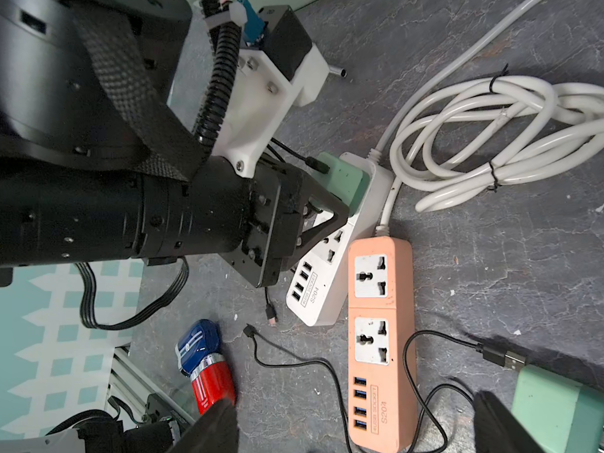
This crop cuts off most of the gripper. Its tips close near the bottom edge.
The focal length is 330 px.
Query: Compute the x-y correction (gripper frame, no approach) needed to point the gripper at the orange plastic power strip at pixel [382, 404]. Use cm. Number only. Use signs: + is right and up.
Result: 2.4, -13.8
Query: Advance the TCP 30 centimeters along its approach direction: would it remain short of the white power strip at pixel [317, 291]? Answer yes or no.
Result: no
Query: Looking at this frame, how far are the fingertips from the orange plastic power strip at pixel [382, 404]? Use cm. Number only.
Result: 18.3
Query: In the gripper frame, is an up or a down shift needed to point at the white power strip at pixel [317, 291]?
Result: down
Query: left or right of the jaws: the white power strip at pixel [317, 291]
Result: left
